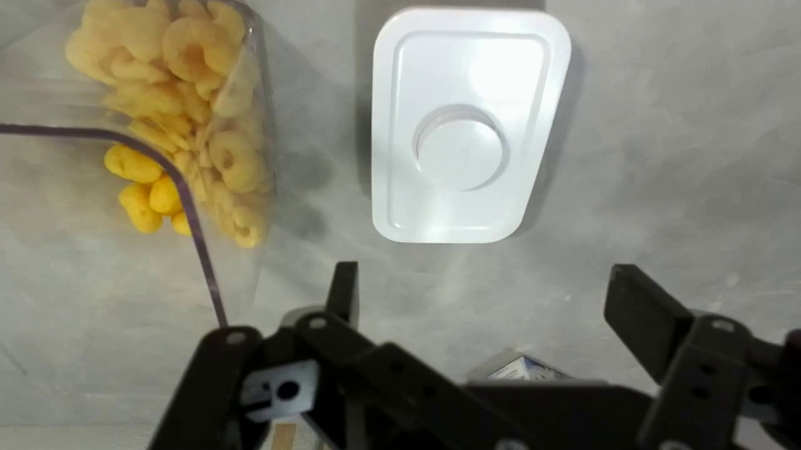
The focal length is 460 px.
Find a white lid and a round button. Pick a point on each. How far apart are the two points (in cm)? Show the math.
White lid: pixel (471, 63), depth ≈ 24.5 cm
Round button: pixel (460, 145), depth ≈ 26.9 cm
Difference across the image ≈ 4.0 cm
Depth difference = 26.9 − 24.5 = 2.4 cm
Distance = √(difference across the image² + depth difference²) = √(4.0² + 2.4²) = 4.7 cm
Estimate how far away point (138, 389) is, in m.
0.521
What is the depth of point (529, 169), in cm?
28.9
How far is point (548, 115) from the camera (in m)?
0.264
